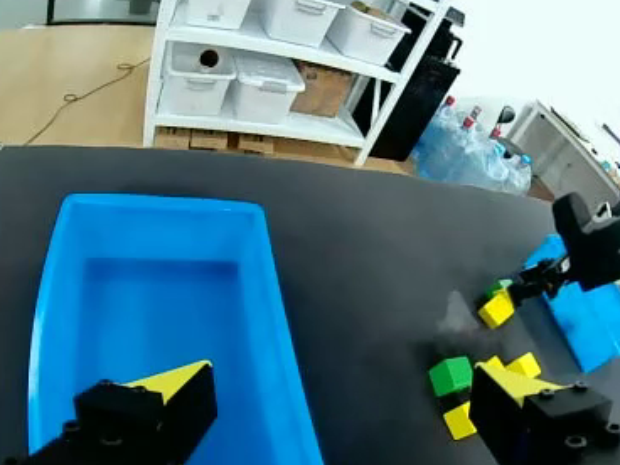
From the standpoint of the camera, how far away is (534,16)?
181.0 centimetres

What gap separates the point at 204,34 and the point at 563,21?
8.379ft

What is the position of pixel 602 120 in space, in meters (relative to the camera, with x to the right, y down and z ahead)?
(2.791, -1.120, 2.440)

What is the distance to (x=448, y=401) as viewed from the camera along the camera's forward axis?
30.5cm

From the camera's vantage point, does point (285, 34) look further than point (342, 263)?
Yes

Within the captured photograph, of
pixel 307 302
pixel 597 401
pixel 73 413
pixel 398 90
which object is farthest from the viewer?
pixel 398 90

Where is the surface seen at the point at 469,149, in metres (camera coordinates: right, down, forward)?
(0.834, -0.447, 1.707)

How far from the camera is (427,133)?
194.7 centimetres

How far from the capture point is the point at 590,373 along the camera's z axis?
1.283ft

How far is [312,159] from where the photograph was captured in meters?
1.78

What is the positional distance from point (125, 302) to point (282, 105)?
4.652 feet

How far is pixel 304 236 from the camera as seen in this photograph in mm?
393

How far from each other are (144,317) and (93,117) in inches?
62.91

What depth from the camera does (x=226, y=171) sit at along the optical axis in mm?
423

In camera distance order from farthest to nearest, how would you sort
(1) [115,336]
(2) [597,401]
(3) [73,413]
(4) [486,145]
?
1. (4) [486,145]
2. (1) [115,336]
3. (3) [73,413]
4. (2) [597,401]

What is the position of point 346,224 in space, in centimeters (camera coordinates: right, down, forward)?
(4.4, -0.9, 43.0)

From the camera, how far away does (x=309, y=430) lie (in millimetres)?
189

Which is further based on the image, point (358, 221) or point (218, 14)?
point (218, 14)

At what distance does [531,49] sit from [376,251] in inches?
103.73

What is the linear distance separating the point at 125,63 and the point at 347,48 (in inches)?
55.11

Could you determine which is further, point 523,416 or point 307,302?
point 307,302

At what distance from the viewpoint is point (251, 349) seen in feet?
0.90

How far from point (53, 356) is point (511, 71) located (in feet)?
9.46
